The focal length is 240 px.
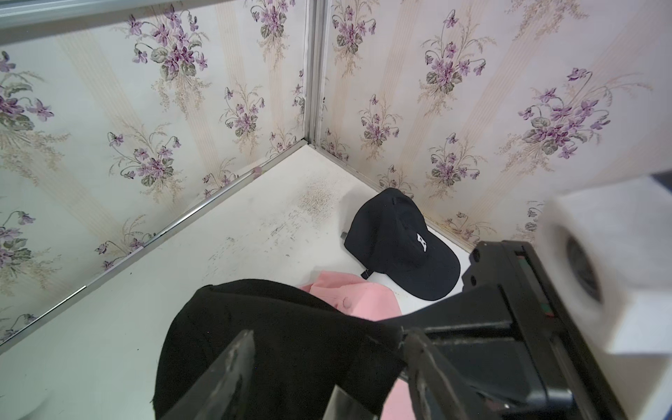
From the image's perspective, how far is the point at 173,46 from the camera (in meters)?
0.387

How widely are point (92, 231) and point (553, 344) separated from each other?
623mm

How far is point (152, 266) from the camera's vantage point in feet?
1.549

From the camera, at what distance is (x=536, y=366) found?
9.4cm

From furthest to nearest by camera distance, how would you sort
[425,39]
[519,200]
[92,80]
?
[519,200]
[425,39]
[92,80]

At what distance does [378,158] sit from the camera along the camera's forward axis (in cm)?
69.9

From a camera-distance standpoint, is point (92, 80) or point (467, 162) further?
point (467, 162)

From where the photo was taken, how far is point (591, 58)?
0.353 m

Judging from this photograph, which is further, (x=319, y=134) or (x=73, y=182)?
(x=319, y=134)

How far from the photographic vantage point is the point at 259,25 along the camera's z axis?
480 mm

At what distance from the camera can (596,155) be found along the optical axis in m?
0.407

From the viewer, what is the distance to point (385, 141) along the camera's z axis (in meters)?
0.652

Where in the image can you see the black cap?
[268,313]

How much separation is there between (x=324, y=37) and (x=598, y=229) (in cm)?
66.5

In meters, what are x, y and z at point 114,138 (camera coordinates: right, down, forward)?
(-0.360, -0.106, 0.390)

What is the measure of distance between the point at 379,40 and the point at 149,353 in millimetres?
712

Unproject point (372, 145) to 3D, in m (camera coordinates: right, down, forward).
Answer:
(0.120, -0.169, 0.687)

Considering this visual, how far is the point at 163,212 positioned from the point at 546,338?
2.082 ft
